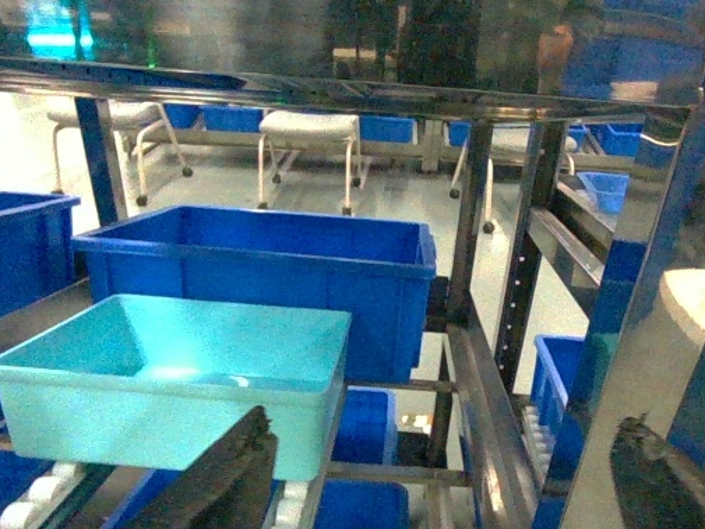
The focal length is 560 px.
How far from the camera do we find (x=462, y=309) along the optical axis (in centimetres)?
101.8

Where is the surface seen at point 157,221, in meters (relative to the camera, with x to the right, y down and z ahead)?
(-0.326, -0.071, 0.973)

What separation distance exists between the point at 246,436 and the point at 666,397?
0.692ft

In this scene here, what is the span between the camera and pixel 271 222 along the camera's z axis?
106.7cm

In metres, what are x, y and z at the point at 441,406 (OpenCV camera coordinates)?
(0.180, 0.288, 1.109)

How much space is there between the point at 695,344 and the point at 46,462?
36.13 inches

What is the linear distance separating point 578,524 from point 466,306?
744 mm

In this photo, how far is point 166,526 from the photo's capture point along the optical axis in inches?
2.73

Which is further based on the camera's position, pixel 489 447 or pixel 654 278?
pixel 489 447

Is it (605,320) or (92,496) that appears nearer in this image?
(605,320)

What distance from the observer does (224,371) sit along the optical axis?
760 millimetres

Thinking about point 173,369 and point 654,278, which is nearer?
point 654,278

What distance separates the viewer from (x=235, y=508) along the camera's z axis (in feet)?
0.264

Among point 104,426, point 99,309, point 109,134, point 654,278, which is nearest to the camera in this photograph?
point 654,278

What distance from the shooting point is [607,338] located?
0.237 m

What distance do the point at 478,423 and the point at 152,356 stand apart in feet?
1.442

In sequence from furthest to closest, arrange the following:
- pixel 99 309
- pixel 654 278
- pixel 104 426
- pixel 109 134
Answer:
1. pixel 109 134
2. pixel 99 309
3. pixel 104 426
4. pixel 654 278

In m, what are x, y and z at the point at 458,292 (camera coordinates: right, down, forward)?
(0.196, 0.053, 1.029)

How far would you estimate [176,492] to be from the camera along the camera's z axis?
0.251 feet

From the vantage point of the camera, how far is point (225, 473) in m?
0.079

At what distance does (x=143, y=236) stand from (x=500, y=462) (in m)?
0.656

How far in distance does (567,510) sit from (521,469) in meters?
0.283

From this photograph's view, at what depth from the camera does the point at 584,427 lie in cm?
25.8
